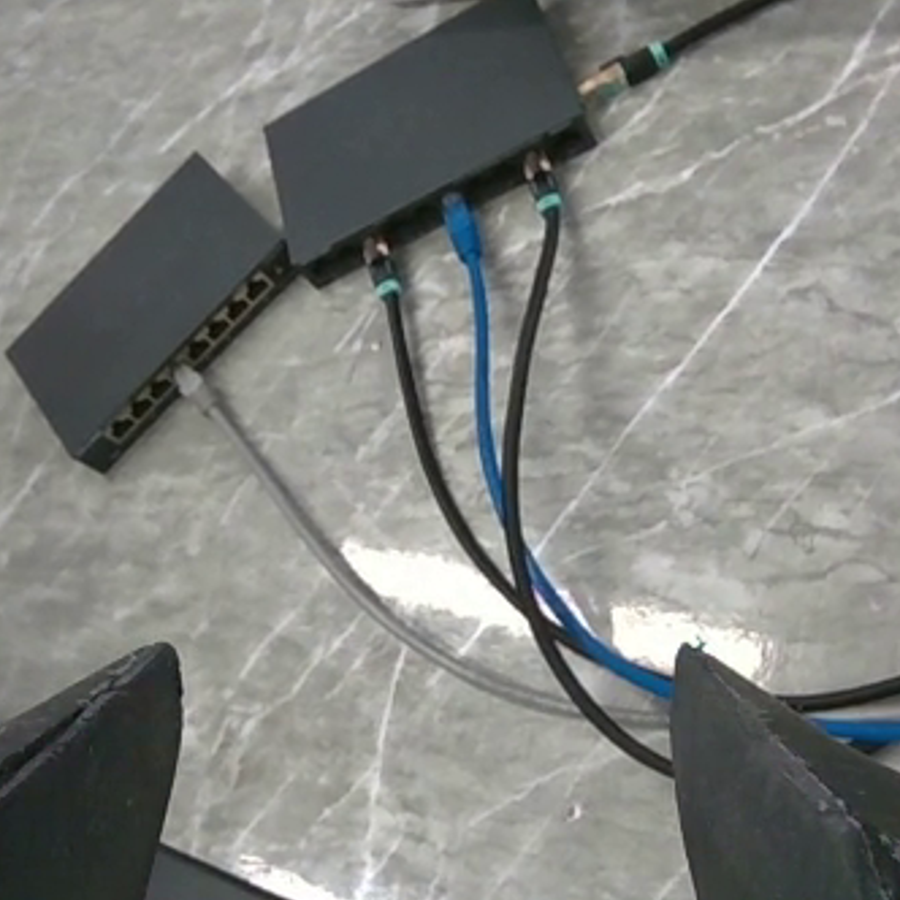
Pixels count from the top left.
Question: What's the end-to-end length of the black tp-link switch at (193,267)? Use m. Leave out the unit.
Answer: 0.158

